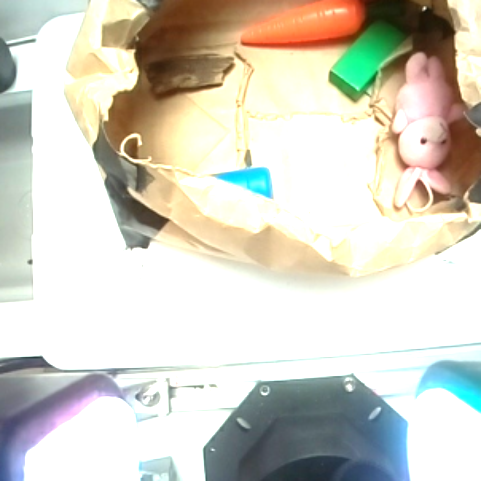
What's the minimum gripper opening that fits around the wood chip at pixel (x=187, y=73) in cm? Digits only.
2.7
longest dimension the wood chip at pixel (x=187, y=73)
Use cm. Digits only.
6.5
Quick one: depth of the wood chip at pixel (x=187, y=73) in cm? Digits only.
28.5
